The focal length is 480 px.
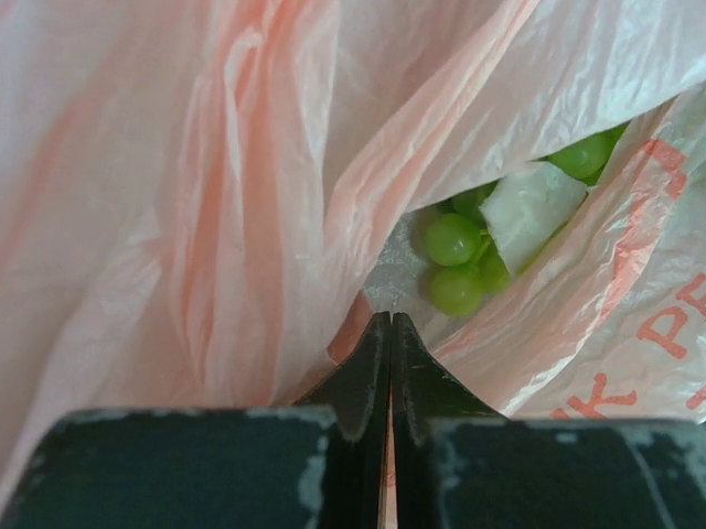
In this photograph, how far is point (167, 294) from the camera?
15.7cm

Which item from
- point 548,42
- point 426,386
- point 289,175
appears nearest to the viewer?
point 426,386

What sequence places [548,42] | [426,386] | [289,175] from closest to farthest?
[426,386]
[548,42]
[289,175]

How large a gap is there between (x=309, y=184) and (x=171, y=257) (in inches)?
2.11

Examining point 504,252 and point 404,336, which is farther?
point 504,252

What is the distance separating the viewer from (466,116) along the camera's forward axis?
0.13m

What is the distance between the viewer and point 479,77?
118 millimetres

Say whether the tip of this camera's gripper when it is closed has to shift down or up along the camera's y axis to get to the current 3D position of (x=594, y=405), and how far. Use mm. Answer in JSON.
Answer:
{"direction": "down", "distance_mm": 24}

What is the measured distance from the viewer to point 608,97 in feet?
0.40

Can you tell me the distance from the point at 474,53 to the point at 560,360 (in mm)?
87

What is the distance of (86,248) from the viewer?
6.27 inches

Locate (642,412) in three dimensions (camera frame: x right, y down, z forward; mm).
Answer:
(85, 43, 131)

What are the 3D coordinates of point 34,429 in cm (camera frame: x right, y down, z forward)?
(-10.1, 5.3, 16.1)

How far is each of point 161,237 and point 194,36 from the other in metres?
0.06

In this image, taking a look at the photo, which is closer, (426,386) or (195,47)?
(426,386)

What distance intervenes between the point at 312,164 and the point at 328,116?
0.61 inches

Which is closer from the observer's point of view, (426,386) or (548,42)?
(426,386)

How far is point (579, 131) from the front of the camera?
12.3 cm

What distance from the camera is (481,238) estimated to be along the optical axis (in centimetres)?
15.2

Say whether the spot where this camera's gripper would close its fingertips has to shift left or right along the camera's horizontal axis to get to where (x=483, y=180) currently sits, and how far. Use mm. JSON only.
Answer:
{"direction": "right", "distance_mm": 24}

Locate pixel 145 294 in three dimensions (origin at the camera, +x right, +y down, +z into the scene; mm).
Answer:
(-66, 10, 158)

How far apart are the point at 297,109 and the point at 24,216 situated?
9.1cm

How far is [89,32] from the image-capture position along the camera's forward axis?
0.477 ft

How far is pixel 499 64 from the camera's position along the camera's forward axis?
0.12 metres

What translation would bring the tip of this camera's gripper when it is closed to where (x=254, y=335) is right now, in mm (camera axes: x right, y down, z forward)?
(-41, 2, -7)

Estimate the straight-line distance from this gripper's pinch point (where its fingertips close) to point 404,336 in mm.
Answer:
28

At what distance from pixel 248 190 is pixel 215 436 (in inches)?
4.67
